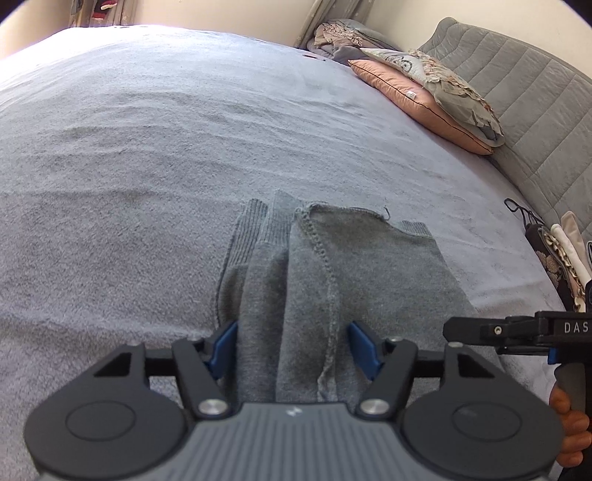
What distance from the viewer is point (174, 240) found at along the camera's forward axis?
0.184 metres

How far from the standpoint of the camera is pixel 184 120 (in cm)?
29.4

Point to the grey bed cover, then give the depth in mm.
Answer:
[184,147], 258 mm

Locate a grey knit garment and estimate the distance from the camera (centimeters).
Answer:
(369, 265), 18.8 centimeters

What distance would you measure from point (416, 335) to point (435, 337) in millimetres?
20

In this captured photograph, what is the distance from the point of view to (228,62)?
21.95 inches

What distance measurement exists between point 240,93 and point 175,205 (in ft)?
1.032

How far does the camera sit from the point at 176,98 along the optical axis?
328 millimetres

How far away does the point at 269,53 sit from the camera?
0.824m

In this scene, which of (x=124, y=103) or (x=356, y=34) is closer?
(x=124, y=103)

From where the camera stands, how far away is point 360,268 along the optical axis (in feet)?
0.598

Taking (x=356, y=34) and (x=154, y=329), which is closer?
(x=154, y=329)

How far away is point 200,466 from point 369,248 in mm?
181

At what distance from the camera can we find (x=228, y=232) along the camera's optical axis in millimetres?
206

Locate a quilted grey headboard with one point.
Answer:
[518, 92]

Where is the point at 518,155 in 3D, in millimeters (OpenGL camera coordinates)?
(833, 390, -721)

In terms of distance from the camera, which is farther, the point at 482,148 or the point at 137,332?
the point at 482,148

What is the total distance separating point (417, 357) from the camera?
0.287 ft

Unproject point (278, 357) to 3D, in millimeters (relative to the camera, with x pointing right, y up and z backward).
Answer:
(-8, -47, -128)

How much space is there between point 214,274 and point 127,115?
264 mm
